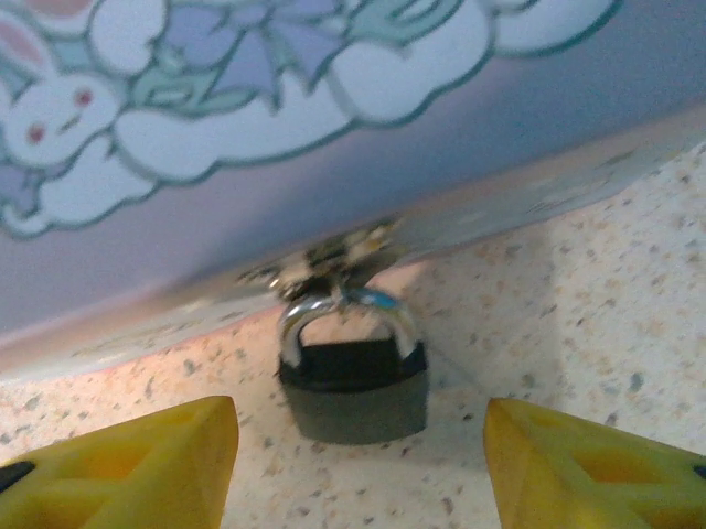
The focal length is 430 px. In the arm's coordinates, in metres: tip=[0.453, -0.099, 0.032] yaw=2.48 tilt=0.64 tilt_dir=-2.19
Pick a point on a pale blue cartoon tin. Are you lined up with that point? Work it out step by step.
Pale blue cartoon tin: pixel (331, 133)
Going straight down, the gripper lands at: (358, 421)
Offset right in the picture ≈ -0.001 m
Offset up in the picture ≈ 0.039 m
Picture right, in the arm's axes = (cos(yaw), sin(yaw)) = (cos(2.48), sin(2.48)) = (-0.789, 0.614)
Picture up, in the arm's axes = (-sin(yaw), cos(yaw)) = (-0.614, -0.789)
Move = offset right × picture right + offset up × picture up = -0.001 × (-0.789, 0.614) + 0.039 × (-0.614, -0.789) = (-0.023, -0.031) m
Goal = tip + move = (0.453, -0.099) + (-0.023, -0.031) = (0.430, -0.130) m
Length of the move = √((-0.023)² + (-0.031)²) = 0.039 m
Lined up (within 0.02 m)? 0.039 ≥ 0.02, so no
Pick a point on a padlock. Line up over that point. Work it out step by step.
Padlock: pixel (353, 391)
Going straight down, the gripper lands at: (358, 421)
Offset right in the picture ≈ -0.001 m
Offset up in the picture ≈ 0.007 m
Picture right, in the arm's axes = (cos(yaw), sin(yaw)) = (cos(2.48), sin(2.48)) = (-0.789, 0.614)
Picture up, in the arm's axes = (-sin(yaw), cos(yaw)) = (-0.614, -0.789)
Move = offset right × picture right + offset up × picture up = -0.001 × (-0.789, 0.614) + 0.007 × (-0.614, -0.789) = (-0.004, -0.006) m
Goal = tip + move = (0.453, -0.099) + (-0.004, -0.006) = (0.449, -0.105) m
Length of the move = √((-0.004)² + (-0.006)²) = 0.007 m
Lined up to begin with (within 0.02 m)? 0.007 < 0.02, so yes
